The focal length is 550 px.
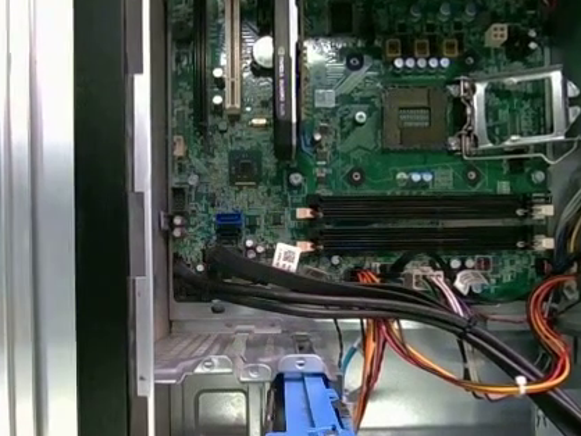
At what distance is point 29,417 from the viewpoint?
36.1 centimetres

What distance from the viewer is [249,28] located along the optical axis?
361 mm

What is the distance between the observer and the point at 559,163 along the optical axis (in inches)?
14.79

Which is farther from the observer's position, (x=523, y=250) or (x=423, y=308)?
(x=523, y=250)

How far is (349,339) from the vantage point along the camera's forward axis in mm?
357

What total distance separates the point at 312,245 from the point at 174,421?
0.492 ft

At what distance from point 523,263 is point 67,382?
1.035ft

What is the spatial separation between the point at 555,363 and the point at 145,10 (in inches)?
10.43

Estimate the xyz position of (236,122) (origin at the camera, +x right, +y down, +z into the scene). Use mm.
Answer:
(-35, -61, 361)

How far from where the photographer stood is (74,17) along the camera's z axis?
0.668 ft

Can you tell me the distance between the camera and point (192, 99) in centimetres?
36.1

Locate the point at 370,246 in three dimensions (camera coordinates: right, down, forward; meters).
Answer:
(0.051, 0.019, 0.351)

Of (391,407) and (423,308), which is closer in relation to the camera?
(423,308)

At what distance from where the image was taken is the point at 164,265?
34.2cm

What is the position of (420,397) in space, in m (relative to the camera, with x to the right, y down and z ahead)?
(0.088, 0.122, 0.366)

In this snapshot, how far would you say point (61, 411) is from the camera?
0.362 meters

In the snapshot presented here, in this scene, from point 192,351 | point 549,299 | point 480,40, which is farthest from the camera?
point 480,40

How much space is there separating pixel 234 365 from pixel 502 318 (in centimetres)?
21.2

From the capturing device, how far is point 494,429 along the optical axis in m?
0.365

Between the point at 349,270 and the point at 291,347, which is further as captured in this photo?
the point at 349,270

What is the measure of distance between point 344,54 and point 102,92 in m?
0.205

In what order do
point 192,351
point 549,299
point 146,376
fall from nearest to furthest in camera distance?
point 146,376 → point 192,351 → point 549,299

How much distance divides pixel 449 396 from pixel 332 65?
23.4cm
